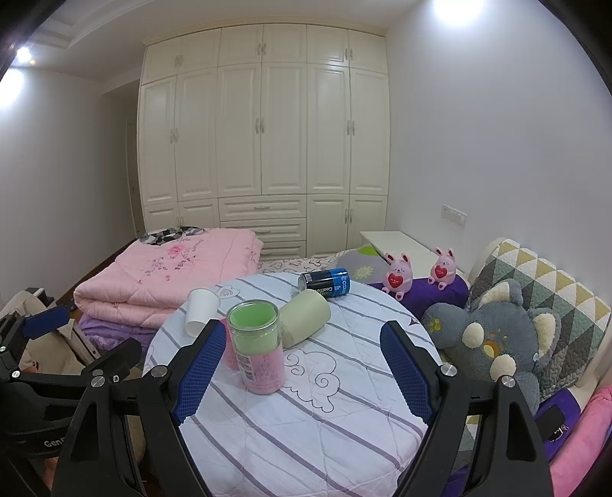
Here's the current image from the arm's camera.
which nearer the jar near x=256, y=348 vs the pale green cup near x=306, y=317:
the jar
the surface at x=468, y=184 distance to camera:
1.019 meters
the surface at x=246, y=409 range from camera:
0.273 meters
camera-to-counter near x=344, y=421 distance:
0.257 meters
camera range to the surface at x=296, y=185:
1.943 meters
farther from camera (the surface at x=402, y=153 vs the surface at x=448, y=351):
the surface at x=402, y=153
the surface at x=188, y=176 depth:
1.790 meters
